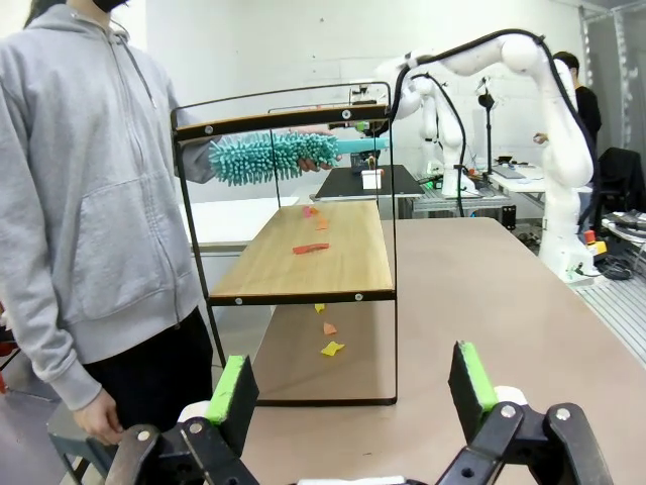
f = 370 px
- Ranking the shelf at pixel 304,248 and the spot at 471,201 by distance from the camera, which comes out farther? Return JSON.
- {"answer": "spot at 471,201"}
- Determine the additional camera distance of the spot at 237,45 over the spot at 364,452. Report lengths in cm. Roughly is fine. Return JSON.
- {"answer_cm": 293}
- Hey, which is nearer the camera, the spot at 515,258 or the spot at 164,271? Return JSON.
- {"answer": "spot at 164,271"}
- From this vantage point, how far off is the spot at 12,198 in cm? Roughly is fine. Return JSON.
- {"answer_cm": 30}
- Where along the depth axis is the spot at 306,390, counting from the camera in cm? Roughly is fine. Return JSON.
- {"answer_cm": 45}
